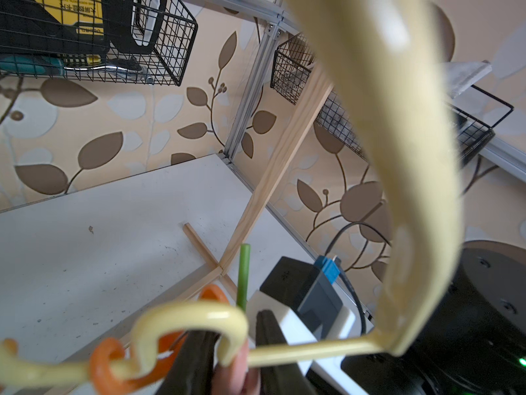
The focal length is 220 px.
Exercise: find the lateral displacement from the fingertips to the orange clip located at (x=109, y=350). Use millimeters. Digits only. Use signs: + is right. -46
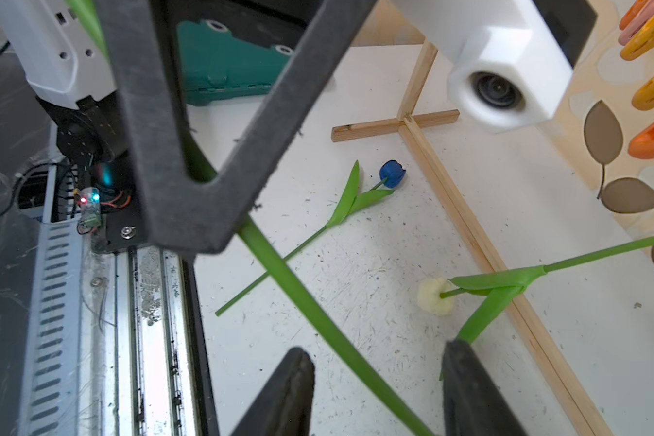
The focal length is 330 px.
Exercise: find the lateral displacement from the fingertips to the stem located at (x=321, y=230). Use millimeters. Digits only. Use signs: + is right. -74
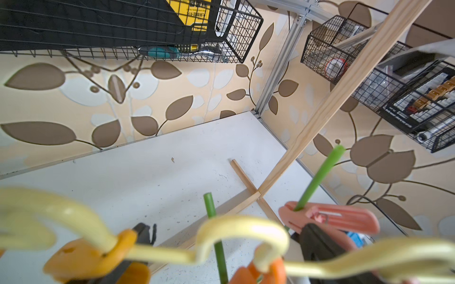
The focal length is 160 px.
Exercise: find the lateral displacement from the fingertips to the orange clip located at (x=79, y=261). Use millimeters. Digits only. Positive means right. -57
